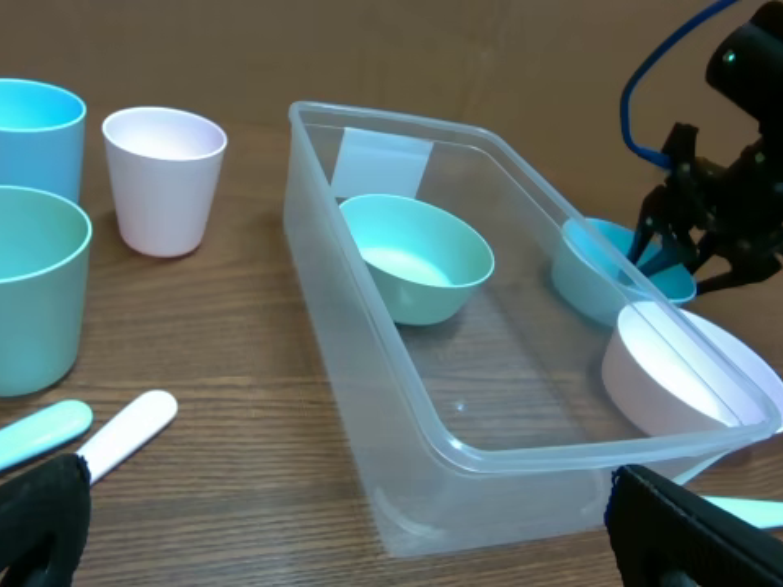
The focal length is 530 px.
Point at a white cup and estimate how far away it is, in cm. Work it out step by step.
Location: (163, 144)
Edges: (164, 108), (164, 256)
Size in pixels = 256 - 108 = 148 px
Physical size ≈ 10.2 cm
Depth = focal length × physical size / size in pixels = 530 × 10.2 / 148 = 36.5 cm
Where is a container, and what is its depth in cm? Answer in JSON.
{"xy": [493, 437], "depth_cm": 32.2}
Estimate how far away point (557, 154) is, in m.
0.735
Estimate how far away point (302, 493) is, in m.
0.263
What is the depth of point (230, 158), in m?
0.518
